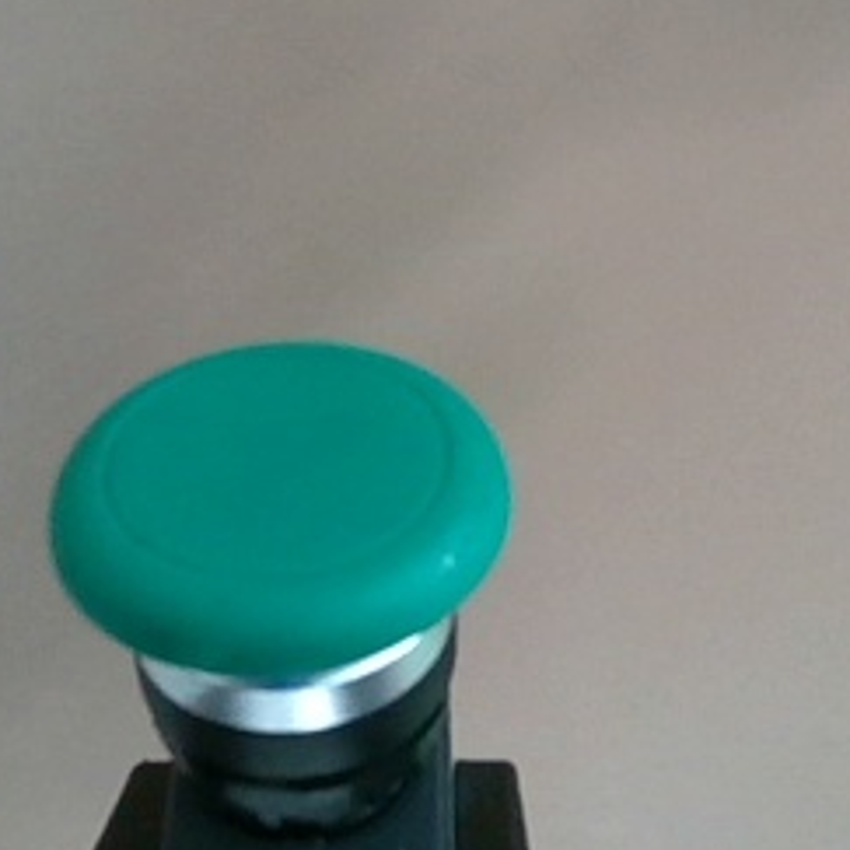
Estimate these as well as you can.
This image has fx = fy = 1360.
Q1. The green-capped push button seen at [278, 512] width? In cm, please.
A1. around 3.9 cm

Q2. If I'm looking through this camera, how far away is the green-capped push button seen at [278, 512]? In cm, please.
A2. around 11.3 cm

